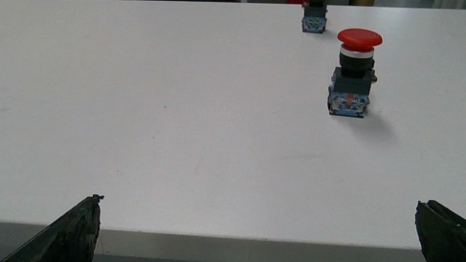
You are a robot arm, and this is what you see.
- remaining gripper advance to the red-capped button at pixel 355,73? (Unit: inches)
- 10 in.
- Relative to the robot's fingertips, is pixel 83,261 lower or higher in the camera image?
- Lower.
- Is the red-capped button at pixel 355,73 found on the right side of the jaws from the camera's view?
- Yes.
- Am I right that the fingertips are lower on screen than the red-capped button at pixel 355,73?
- Yes.
